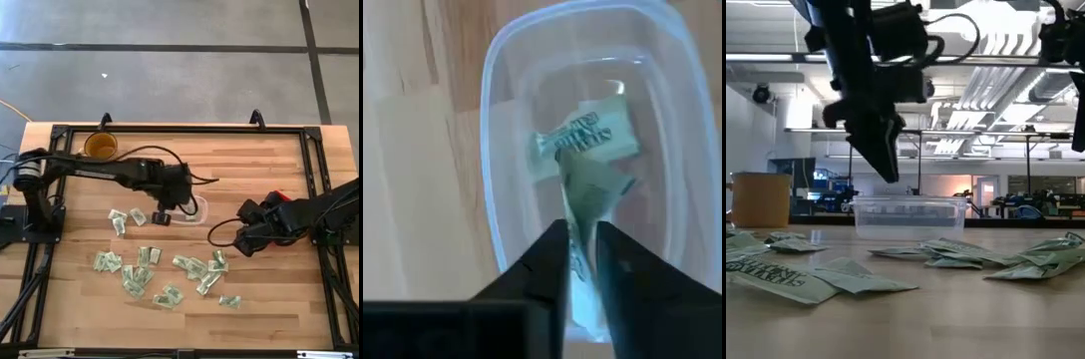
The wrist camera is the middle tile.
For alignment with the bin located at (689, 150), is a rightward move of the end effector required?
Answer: Yes.
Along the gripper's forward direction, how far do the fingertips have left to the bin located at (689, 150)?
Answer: 0.079 meters.
